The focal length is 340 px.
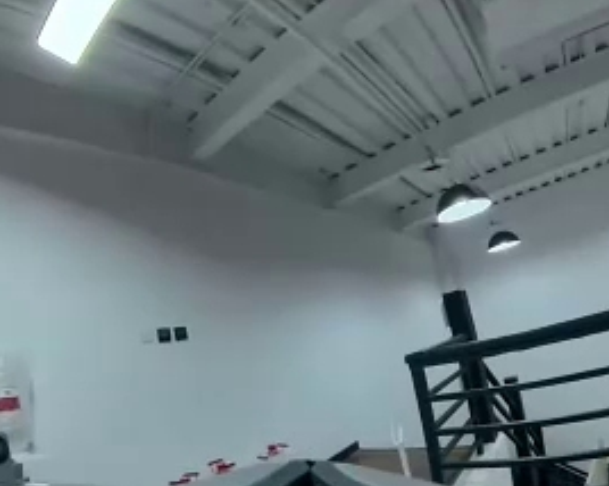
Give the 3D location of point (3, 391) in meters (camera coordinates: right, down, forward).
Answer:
(-1.323, 0.598, 1.129)

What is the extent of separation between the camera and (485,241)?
6.168 metres

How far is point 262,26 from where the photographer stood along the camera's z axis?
78.75 inches

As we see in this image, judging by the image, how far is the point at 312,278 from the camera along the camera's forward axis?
3.389 metres

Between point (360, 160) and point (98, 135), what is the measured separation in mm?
2622

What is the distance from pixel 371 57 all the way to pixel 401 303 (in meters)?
3.368

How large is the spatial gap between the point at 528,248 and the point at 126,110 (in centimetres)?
640.7

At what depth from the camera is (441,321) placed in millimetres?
5878

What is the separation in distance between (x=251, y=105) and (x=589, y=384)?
667.6 cm

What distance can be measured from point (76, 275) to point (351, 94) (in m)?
2.426

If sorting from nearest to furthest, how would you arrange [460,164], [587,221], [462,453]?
1. [462,453]
2. [460,164]
3. [587,221]

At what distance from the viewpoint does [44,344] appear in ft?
4.981

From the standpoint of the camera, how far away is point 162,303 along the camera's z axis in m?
2.137

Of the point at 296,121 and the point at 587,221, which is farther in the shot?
the point at 587,221

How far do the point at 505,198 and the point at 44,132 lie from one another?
6827 mm

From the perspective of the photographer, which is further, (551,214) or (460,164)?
(551,214)

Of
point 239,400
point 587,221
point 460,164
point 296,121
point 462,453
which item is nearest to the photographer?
point 462,453

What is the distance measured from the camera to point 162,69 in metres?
2.118

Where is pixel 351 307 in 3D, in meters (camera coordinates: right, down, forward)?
(0.520, 0.719, 3.756)

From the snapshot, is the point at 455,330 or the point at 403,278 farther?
the point at 403,278

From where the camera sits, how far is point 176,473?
1748 mm

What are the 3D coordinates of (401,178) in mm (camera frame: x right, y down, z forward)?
(1280, -884, 4504)

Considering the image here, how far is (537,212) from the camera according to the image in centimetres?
560.1
